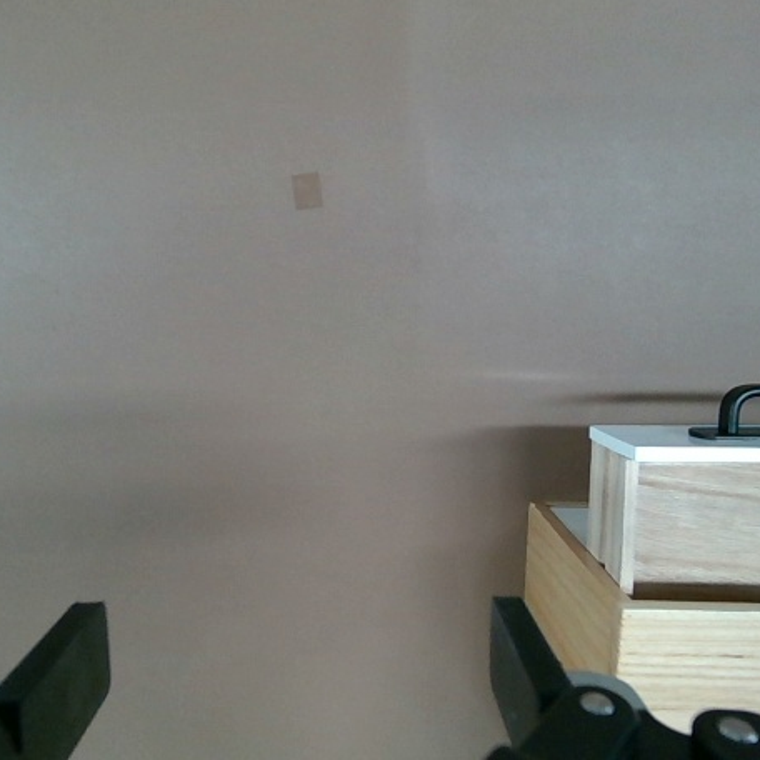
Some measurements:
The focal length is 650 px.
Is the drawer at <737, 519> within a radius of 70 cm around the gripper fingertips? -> Yep.
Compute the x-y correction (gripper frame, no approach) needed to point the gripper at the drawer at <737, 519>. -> Right by 25.8 cm, then down by 5.5 cm.
